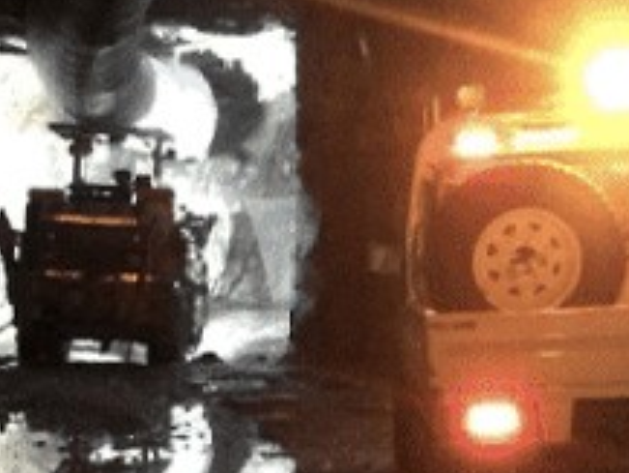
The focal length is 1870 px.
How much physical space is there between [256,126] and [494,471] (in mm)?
24933

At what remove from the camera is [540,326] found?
7817 mm

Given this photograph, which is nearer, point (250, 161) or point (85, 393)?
point (85, 393)

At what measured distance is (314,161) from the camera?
19.9 m

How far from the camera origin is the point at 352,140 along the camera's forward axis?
19.0 meters

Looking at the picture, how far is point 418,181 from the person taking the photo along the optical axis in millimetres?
9537

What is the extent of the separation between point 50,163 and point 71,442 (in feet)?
52.9

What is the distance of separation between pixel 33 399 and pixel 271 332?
11.7 metres

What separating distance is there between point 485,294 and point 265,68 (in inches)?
907

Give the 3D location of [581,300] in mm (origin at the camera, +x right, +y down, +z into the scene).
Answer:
(1176, 279, 8279)

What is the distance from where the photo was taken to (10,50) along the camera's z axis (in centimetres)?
2211

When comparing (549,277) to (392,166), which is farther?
(392,166)

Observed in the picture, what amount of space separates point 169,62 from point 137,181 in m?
7.15

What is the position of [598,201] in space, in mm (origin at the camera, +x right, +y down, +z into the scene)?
(1263, -156, 8322)

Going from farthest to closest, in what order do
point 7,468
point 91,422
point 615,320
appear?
1. point 91,422
2. point 7,468
3. point 615,320

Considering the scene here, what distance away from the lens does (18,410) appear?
50.0 ft

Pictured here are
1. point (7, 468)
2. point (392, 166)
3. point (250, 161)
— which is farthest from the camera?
point (250, 161)

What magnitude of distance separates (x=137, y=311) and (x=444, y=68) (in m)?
4.94

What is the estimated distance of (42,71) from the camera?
20961mm

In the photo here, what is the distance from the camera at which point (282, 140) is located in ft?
109

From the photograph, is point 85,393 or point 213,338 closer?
point 85,393

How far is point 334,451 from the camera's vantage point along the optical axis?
500 inches

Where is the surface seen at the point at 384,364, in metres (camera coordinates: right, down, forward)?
(0.67, 1.23, 18.13)
